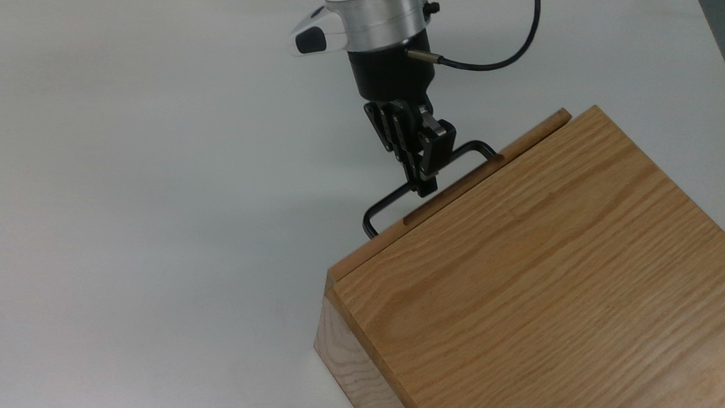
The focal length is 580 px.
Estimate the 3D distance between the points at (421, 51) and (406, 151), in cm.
10.4
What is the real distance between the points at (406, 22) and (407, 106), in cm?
8.2
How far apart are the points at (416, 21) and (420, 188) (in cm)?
18.4
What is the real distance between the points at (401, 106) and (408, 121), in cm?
1.5
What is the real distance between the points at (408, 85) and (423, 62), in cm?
2.5
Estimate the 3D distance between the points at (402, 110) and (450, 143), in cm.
5.4
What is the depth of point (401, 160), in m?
0.616
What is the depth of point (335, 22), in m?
0.507
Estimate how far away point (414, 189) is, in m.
0.632
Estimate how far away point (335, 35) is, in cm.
51.5
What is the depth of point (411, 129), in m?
0.558
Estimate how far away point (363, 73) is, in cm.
53.6
